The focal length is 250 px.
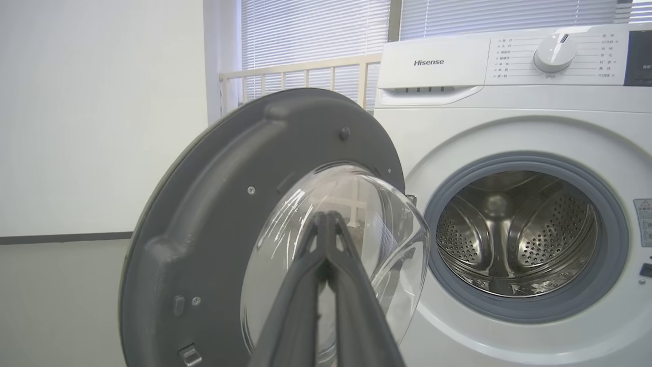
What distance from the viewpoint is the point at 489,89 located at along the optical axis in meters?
0.446

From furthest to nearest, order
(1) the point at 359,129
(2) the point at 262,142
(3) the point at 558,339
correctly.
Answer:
(3) the point at 558,339, (1) the point at 359,129, (2) the point at 262,142

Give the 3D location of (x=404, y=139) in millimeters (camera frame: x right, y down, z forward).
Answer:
(165, -125, 533)

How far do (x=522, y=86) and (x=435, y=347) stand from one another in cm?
58.0

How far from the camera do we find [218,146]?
22.1 cm

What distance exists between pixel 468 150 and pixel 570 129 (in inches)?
6.33

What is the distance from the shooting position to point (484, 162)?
485 mm

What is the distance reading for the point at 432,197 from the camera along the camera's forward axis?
0.544 metres

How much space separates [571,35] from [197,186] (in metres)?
0.605

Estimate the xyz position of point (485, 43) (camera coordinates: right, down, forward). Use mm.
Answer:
(293, -288, 449)

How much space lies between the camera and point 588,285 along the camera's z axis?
441 mm

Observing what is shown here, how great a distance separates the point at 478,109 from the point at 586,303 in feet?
1.377

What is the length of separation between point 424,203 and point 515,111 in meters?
0.238

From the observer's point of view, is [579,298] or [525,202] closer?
[579,298]

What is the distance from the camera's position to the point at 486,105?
17.82 inches

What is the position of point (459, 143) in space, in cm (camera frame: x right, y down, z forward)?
(26.6, -10.8, 50.0)

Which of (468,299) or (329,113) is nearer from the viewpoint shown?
(329,113)

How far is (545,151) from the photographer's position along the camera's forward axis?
1.428 ft

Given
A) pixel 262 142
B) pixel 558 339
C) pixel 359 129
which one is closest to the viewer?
pixel 262 142

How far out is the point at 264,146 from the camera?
234mm

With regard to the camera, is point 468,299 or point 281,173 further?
point 468,299

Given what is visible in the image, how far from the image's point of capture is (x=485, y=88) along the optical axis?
1.475 feet

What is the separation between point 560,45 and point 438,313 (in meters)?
0.579
